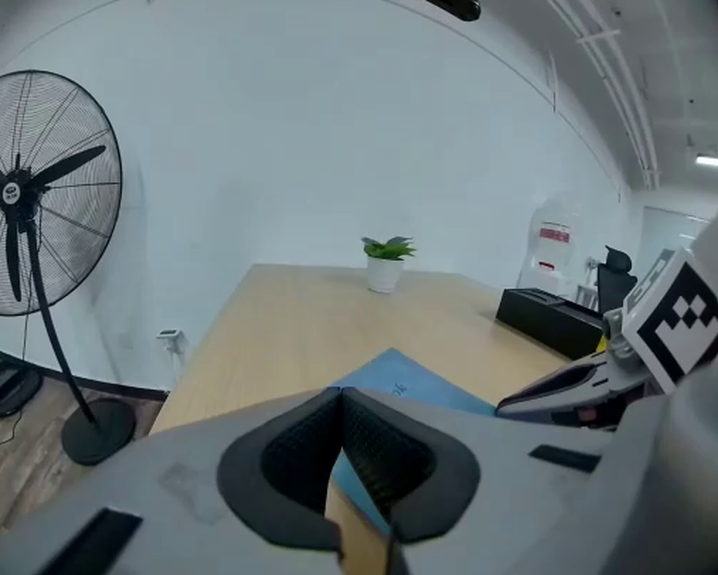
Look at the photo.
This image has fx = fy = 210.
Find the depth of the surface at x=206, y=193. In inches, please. 24.1in
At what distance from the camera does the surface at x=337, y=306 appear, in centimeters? 47.1cm
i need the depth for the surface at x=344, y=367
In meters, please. 0.273m
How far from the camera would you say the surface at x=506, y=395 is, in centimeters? 24.2cm
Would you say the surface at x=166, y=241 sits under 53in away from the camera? Yes
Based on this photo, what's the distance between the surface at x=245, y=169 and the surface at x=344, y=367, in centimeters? 74.7cm
